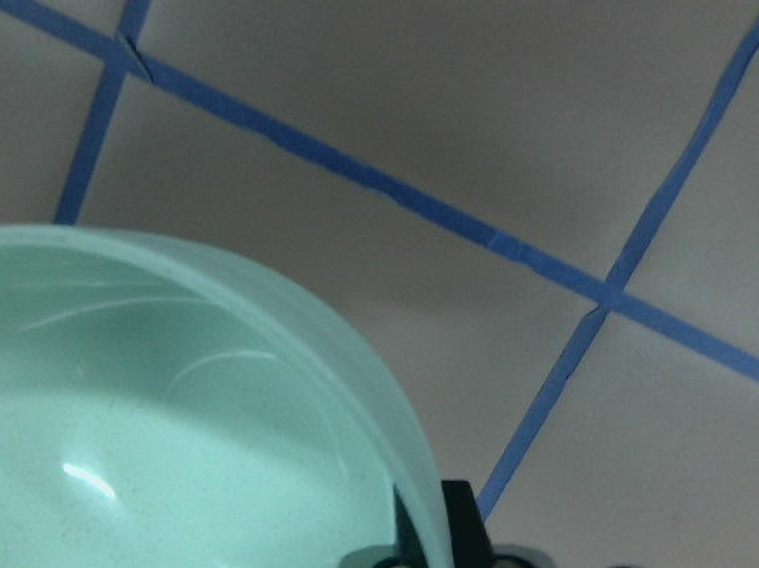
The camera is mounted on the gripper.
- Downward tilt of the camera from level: 77°
